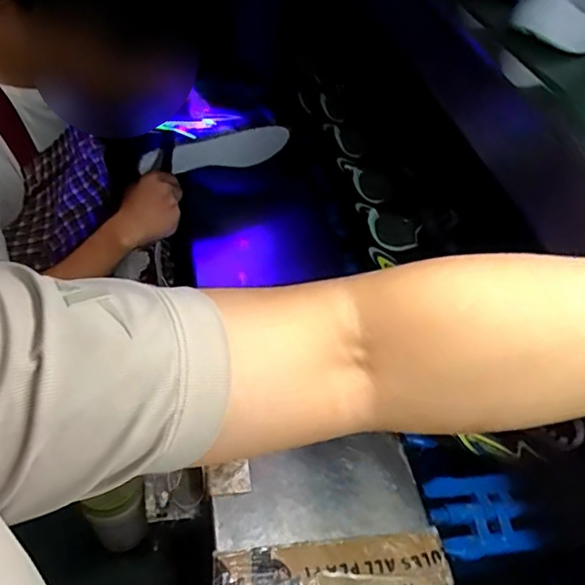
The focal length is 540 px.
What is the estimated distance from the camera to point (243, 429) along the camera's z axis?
0.779ft

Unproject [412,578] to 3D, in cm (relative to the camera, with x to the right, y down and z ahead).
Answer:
(12.2, 29.1, 55.2)

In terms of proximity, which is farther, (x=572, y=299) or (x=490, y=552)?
(x=490, y=552)

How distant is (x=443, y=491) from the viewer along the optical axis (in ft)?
2.191

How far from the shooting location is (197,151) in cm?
82.1

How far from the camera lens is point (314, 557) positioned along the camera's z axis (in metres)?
0.556

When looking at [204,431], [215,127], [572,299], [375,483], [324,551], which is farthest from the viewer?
[215,127]

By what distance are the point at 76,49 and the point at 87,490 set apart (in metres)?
0.742

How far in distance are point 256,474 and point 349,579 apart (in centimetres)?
14.5

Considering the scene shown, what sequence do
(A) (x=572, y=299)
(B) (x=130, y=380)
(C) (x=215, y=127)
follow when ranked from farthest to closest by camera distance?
1. (C) (x=215, y=127)
2. (A) (x=572, y=299)
3. (B) (x=130, y=380)

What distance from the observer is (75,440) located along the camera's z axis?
195mm

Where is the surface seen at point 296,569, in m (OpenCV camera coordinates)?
(0.003, 0.281, 0.545)

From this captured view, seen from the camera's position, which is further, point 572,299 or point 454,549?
point 454,549

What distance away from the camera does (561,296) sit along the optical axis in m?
0.251

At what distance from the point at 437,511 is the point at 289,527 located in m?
0.187

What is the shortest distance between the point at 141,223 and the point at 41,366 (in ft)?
1.739

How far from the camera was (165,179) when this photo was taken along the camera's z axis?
693 mm

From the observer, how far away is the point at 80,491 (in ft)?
0.706

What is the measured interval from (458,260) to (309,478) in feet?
1.367

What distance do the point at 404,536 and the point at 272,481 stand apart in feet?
0.504

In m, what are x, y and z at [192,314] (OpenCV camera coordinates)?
(-0.044, 0.009, 0.236)

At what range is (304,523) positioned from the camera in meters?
0.582
